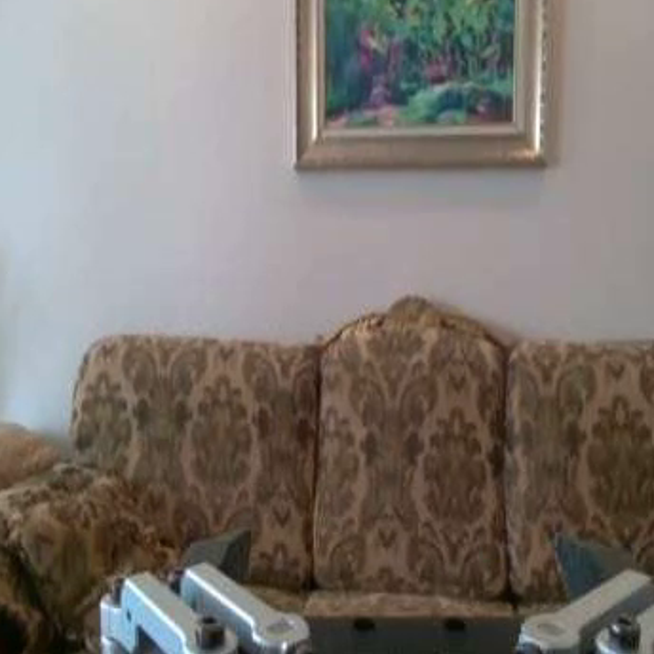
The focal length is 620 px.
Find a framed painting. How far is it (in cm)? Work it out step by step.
Location: (419, 27)
Edge pixels: (298, 24), (552, 22)
Apparent size = √((552 − 298)² + (24 − 22)²) = 254 px
Physical size ≈ 80.6 cm
Distance from the camera = focal length × physical size ÷ apparent size = 620 × 80.6 ÷ 254 = 196.7 cm
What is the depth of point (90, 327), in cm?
216.9
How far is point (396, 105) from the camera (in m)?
2.004
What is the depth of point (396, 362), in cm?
177.4
